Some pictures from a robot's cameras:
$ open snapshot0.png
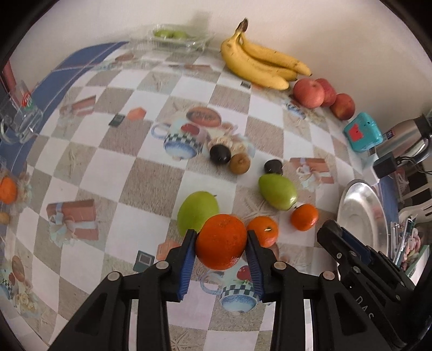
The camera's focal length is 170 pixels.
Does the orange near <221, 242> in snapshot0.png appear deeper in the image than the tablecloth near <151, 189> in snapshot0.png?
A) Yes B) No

B

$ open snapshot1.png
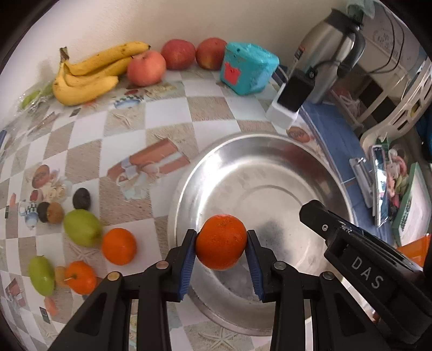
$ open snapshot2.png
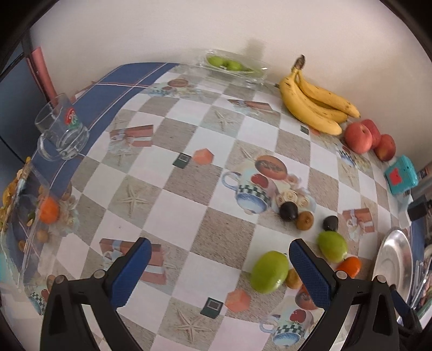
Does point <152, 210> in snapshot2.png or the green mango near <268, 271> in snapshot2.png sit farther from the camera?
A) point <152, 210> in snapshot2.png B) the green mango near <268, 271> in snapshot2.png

A

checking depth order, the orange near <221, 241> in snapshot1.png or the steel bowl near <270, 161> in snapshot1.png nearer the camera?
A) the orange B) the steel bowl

A

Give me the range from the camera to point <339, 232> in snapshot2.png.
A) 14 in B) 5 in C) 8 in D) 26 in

C

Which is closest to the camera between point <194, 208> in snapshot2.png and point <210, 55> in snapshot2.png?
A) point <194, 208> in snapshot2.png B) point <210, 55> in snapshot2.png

A

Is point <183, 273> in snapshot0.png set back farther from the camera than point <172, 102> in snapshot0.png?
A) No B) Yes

A

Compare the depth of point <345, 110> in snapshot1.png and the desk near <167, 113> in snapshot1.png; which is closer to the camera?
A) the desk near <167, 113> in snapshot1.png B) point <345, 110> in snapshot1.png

A

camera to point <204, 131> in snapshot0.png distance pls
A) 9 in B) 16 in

A

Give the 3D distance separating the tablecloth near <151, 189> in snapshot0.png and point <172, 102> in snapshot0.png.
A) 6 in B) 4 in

A

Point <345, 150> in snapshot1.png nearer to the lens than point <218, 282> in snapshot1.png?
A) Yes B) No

B

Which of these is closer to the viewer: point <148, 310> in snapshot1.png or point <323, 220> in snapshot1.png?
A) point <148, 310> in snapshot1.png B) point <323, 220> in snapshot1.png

A

